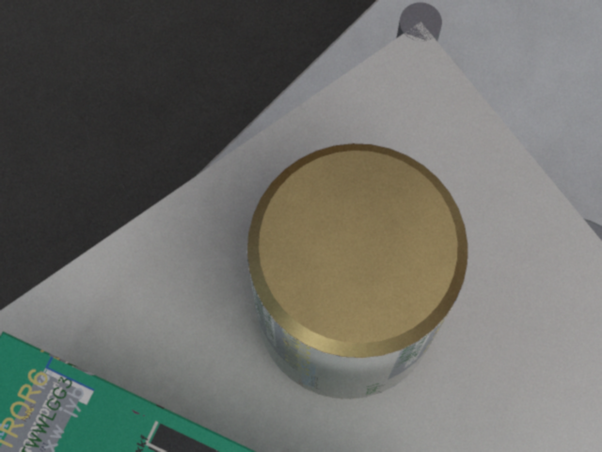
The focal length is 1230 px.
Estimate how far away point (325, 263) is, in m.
0.406
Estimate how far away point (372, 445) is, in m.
0.499
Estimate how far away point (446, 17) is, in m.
0.978
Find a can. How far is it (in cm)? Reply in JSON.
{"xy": [354, 267], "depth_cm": 40.6}
